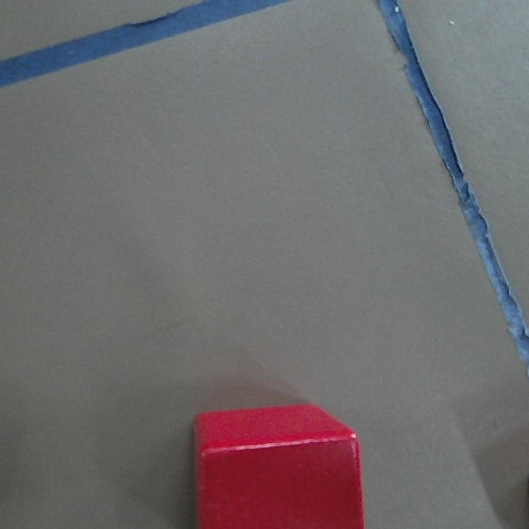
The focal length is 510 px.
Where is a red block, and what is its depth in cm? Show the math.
Location: (278, 467)
Opposite edges: (196, 469), (359, 466)
Size in pixels = sqrt((359 - 196)**2 + (469 - 466)**2) = 163 px
Actual size ~ 4.9 cm
Distance = focal length * actual size / size in pixels = 510 * 4.9 / 163 = 15.3 cm
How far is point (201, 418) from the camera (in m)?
0.19
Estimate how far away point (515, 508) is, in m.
0.22
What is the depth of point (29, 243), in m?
0.20
